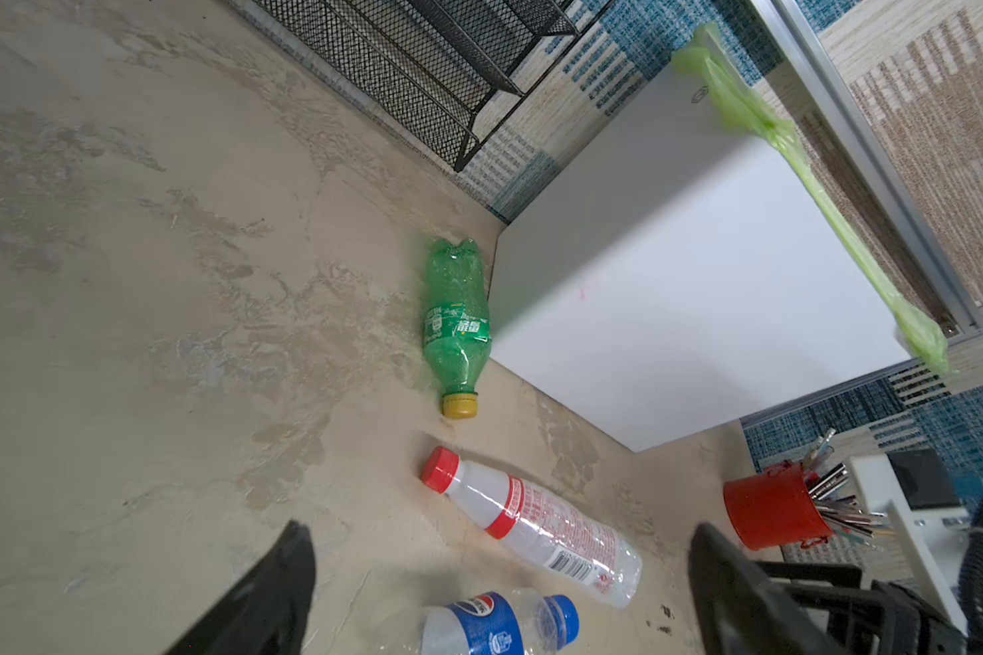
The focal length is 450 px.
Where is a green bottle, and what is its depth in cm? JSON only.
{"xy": [457, 320], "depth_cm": 40.0}
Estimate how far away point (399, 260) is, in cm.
46.0
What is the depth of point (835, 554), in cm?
71.4
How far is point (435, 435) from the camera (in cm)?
38.6
